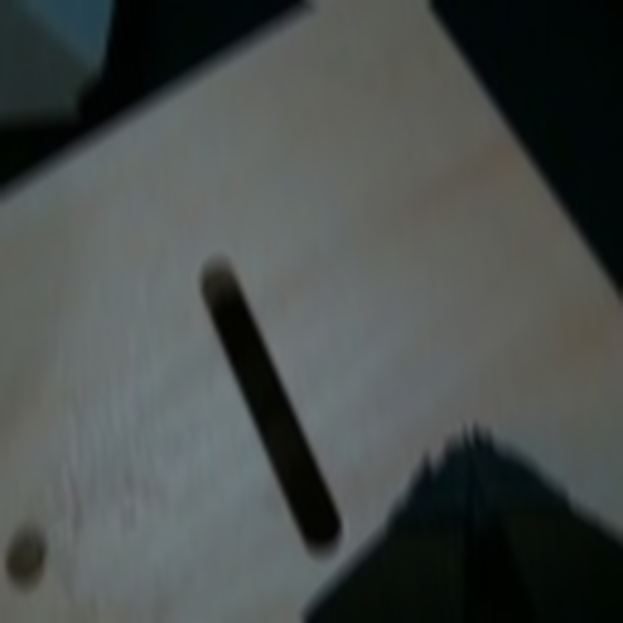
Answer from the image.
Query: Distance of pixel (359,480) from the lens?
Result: Around 0.144 metres
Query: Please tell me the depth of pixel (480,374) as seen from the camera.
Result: Around 0.148 metres
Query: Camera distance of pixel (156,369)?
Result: Around 0.163 metres
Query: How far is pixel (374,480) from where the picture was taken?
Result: Around 0.143 metres
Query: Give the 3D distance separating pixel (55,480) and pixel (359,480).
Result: Around 0.060 metres
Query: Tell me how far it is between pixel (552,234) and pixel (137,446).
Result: Around 0.091 metres
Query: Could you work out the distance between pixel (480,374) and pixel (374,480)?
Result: Around 0.027 metres
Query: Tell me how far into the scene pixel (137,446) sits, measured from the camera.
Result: Around 0.156 metres
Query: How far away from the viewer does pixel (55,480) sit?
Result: Around 0.157 metres
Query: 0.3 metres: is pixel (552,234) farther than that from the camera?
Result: Nope
